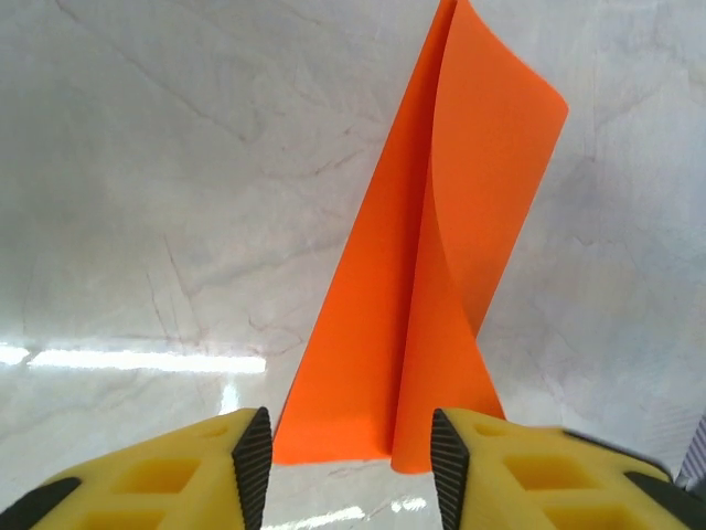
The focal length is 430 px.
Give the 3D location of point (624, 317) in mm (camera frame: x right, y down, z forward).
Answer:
(217, 40, 335)

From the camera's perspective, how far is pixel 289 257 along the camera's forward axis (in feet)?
0.508

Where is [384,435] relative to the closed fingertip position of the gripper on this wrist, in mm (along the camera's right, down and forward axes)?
(17, 47, 117)

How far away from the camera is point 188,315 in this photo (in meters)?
0.139

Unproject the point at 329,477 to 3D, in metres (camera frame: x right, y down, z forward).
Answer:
(-0.008, 0.096, 0.196)

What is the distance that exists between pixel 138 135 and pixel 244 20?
0.046 metres

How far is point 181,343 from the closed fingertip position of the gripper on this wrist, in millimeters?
73

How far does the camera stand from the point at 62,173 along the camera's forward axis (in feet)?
0.363

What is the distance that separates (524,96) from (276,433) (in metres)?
0.187

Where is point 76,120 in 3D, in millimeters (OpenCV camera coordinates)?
(-69, -37, 109)

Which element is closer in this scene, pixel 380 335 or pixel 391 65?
pixel 391 65

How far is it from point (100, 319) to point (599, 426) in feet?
1.297

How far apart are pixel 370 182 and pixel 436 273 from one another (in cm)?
5.0

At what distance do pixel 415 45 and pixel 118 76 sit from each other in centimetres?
10.4

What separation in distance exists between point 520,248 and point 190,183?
6.89 inches

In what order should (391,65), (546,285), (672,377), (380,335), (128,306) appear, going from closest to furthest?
(128,306)
(391,65)
(380,335)
(546,285)
(672,377)

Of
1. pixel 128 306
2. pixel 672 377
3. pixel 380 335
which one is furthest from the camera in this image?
pixel 672 377

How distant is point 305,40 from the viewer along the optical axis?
13.7cm

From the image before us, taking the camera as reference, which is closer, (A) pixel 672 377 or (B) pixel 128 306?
(B) pixel 128 306

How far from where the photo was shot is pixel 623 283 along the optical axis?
31.8 cm

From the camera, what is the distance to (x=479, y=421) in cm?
8.1

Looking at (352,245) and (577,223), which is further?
(577,223)

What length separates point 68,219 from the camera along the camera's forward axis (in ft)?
0.374

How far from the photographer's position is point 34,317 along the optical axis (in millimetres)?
115

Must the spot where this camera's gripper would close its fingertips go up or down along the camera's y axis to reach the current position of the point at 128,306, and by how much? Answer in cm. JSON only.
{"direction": "up", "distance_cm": 2.3}

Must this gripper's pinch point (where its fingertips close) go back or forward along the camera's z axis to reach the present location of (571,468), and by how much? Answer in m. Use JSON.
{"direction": "back", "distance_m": 0.027}

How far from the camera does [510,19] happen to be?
184 mm
